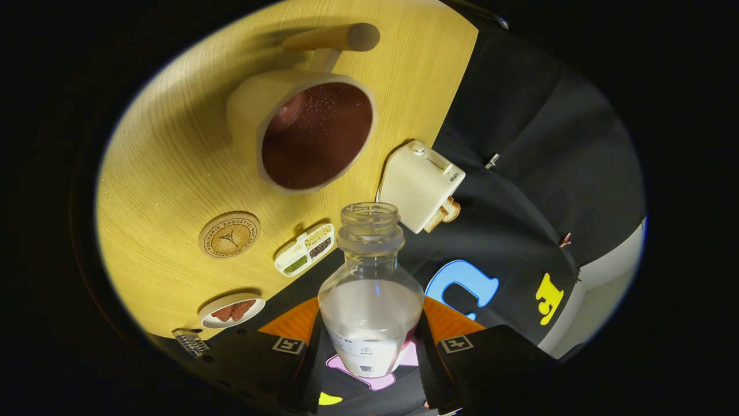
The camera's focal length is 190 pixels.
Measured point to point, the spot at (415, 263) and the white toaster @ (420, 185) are 38.9 centimeters apart.
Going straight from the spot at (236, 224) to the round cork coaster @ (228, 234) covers 1.8 centimeters.
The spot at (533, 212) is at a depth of 80.6 centimeters.
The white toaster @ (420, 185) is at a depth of 37.1 centimeters.
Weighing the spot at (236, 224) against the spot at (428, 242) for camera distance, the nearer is the spot at (236, 224).
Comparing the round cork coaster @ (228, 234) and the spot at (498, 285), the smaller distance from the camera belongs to the round cork coaster @ (228, 234).
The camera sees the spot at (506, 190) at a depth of 88.1 centimeters.
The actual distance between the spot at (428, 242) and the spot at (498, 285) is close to 39.7 centimeters.
